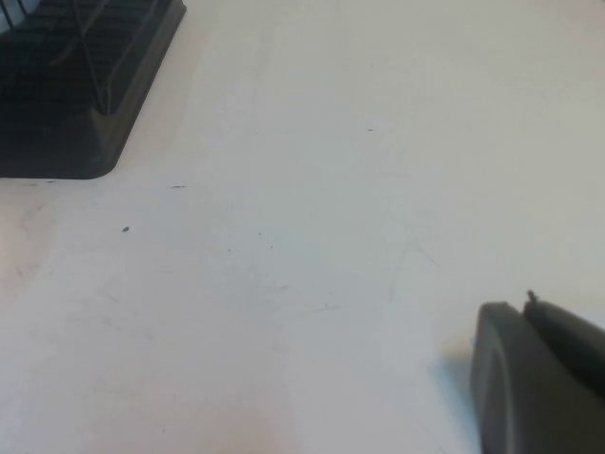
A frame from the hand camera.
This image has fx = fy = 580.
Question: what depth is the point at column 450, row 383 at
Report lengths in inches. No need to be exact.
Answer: ~10 inches

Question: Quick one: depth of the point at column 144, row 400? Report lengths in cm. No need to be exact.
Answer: ~25 centimetres

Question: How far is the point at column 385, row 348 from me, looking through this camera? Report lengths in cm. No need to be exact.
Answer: ~27 centimetres

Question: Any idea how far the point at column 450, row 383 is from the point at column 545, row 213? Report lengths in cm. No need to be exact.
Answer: ~14 centimetres

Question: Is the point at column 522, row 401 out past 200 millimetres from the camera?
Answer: no

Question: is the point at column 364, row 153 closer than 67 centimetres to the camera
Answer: yes

